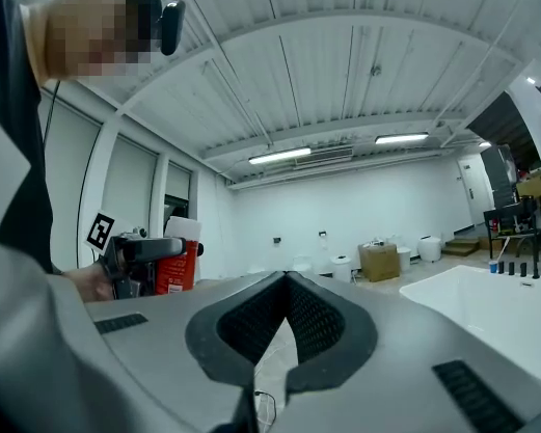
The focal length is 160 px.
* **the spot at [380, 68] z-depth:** 1.1 metres
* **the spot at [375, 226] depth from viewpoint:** 3.4 metres
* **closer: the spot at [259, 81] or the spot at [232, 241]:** the spot at [259, 81]
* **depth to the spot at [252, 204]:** 4.4 metres
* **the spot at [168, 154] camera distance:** 2.4 metres
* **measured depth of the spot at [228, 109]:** 1.9 metres
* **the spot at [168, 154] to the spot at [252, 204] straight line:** 2.5 metres
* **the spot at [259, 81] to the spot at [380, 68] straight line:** 1.6 metres
